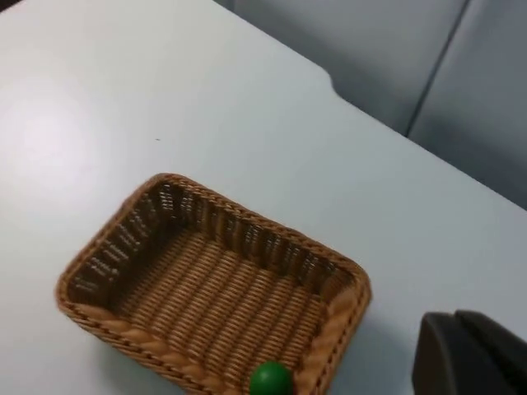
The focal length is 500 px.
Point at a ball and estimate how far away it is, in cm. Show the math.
Location: (270, 380)
Opposite edges: (250, 378), (291, 378)
Span in the image = 291 - 250 = 41 px
True span ~ 4.2 cm
Depth = focal length * true span / span in the image = 500 * 4.2 / 41 = 51.2 cm
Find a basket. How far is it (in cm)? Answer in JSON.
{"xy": [344, 311], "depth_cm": 51.9}
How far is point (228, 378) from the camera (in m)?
0.532
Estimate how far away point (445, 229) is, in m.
0.645
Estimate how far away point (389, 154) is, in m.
0.705
